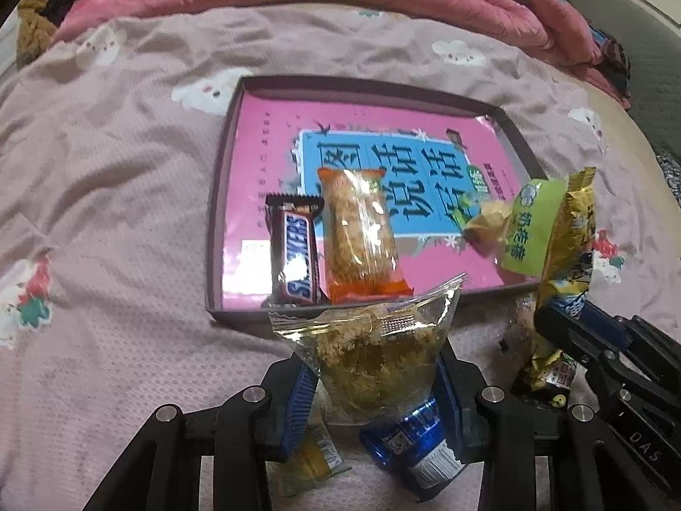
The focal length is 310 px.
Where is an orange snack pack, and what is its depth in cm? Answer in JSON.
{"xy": [362, 270], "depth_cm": 18.3}
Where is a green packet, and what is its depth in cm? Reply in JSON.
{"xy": [538, 201], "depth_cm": 20.9}
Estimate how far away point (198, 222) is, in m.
0.19
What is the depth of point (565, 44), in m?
0.73
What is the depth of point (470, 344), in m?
0.21
